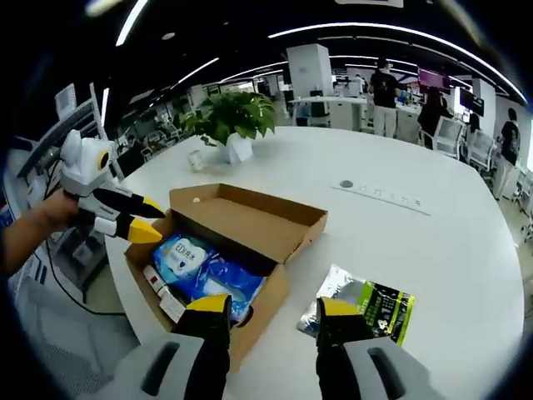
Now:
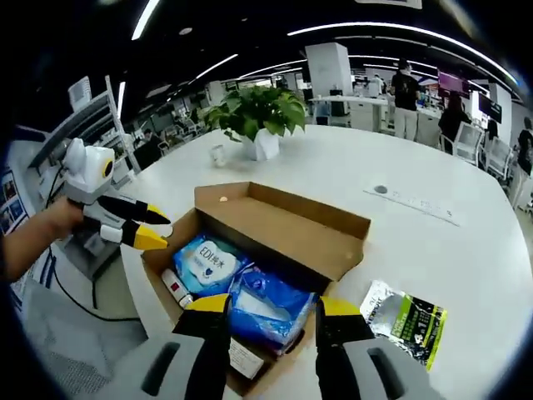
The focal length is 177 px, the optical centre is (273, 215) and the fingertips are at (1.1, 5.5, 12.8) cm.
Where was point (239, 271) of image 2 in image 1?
[206, 262]
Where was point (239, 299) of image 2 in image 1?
[205, 286]
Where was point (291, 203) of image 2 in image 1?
[257, 201]
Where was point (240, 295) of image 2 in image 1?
[206, 282]
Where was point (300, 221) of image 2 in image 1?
[263, 216]
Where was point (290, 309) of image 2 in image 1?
[244, 291]
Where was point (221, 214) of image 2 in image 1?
[193, 213]
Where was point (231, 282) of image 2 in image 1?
[199, 272]
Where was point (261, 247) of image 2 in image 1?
[225, 240]
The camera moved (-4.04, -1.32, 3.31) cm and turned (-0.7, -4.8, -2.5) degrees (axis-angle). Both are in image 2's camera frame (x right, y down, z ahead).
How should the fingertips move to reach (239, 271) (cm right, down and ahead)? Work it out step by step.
Same point in image 1: (206, 262)
Lens distortion: too large to triangulate
Depth ≈ 24.8 cm
Right of the camera ≈ -5.1 cm
Down from the camera ≈ 8.4 cm
Offset = (right, down, depth) − fingertips = (-5.1, 8.4, 24.8) − (1.1, 5.5, 12.8) = (-6.2, 2.9, 12.0) cm
Would closing now pinch that exact spot? no
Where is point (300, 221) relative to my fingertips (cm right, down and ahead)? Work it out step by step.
Same point in image 1: (263, 216)
Lens distortion: small
Corrected for the turn = (263, 216) rotated by (0.7, 4.8, 2.5) degrees = (278, 214)
Disparity in x = 278 − 300 = -22 px
Pixels from centre = 278 − 273 = 5 px
Depth = (focal length × move right − pixels from centre × move ahead) ÷ disparity = (177 × (-4.04) − 5 × 3.31) ÷ (-22) = (-715.08 − 16.55) ÷ (-22) = -731.63 ÷ (-22) = 33.3 cm
Right of the camera = (x − centre x) × depth ÷ focal length = (300 − 273) × 33.3 ÷ 177 = 5.1 cm
Down from the camera = (y − centre y) × depth ÷ focal length = (221 − 215) × 33.3 ÷ 177 = 1.1 cm
Offset = (right, down, depth) − fingertips = (5.1, 1.1, 33.3) − (1.1, 5.5, 12.8) = (4.0, -4.4, 20.5) cm
Would closing now pinch that exact spot? no
